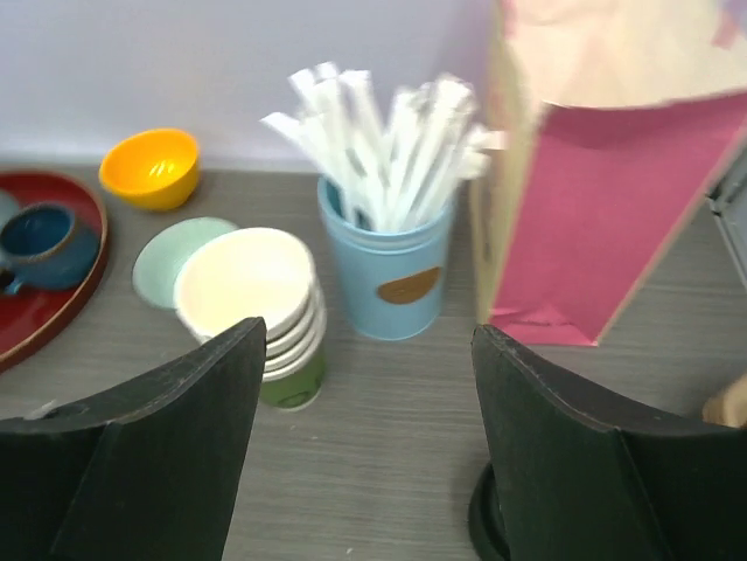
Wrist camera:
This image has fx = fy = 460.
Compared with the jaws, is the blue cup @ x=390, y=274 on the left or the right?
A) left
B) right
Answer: B
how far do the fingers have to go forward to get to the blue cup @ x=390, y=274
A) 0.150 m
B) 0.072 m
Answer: A
